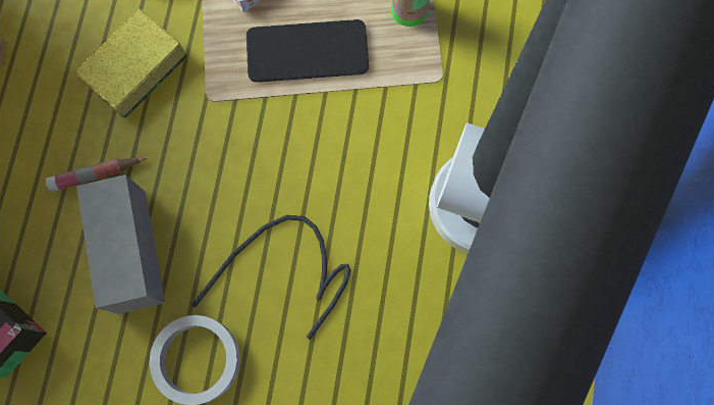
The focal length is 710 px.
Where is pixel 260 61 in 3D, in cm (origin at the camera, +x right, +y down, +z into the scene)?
(-12.3, -17.9, 89.6)

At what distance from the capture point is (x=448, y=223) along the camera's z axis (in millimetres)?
822

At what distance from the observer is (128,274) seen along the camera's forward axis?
76.6 centimetres

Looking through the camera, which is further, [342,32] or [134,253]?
[342,32]

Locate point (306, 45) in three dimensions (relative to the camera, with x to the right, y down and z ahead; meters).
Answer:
(-0.065, -0.200, 0.902)

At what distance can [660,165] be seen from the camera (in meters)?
0.294

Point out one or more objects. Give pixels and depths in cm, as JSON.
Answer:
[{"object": "block", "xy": [119, 245], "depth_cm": 77.4}, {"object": "marker", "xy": [90, 173], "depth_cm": 85.4}]

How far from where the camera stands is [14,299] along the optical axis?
83.5cm

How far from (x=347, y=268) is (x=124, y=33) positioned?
40.4 cm

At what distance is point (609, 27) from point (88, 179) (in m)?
0.712

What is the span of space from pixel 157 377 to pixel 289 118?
34.8cm

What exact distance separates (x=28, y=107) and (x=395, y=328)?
541 millimetres

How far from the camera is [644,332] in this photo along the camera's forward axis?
69.3 cm

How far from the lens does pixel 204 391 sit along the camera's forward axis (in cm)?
81.0

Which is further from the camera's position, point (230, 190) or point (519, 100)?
point (230, 190)

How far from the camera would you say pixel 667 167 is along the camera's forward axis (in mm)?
296

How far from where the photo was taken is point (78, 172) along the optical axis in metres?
0.854
